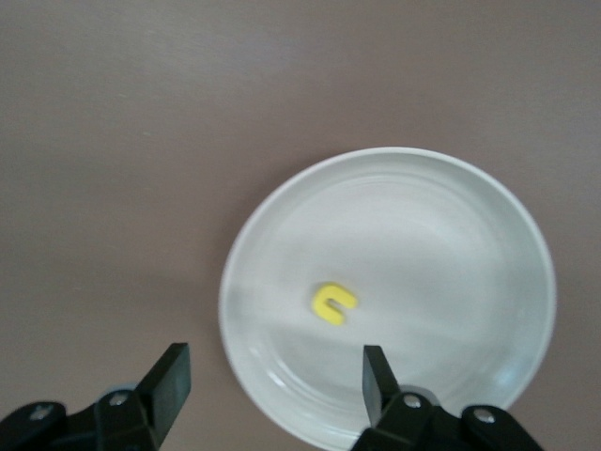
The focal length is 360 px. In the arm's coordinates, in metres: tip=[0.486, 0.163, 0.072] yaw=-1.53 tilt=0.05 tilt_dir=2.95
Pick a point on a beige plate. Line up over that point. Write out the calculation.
Beige plate: pixel (469, 236)
Spot straight below the gripper: (286, 299)
Gap right in the picture ~ 0.114 m
Gap up in the picture ~ 0.042 m
Picture right, in the arm's axes = (cos(yaw), sin(yaw)) = (cos(-1.53), sin(-1.53)) = (0.041, -0.999)
Picture up, in the arm's axes = (-sin(yaw), cos(yaw)) = (0.999, 0.041)
Move = gap right * picture right + gap up * picture up = 0.114 * (0.041, -0.999) + 0.042 * (0.999, 0.041) = (0.047, -0.112) m
Goal = tip + move = (0.486, 0.163) + (0.047, -0.112) = (0.533, 0.051) m
Length of the move = sqrt(0.047**2 + (-0.112)**2) = 0.121 m
Lined up before the move (within 0.02 m)? 0.121 >= 0.02, so no
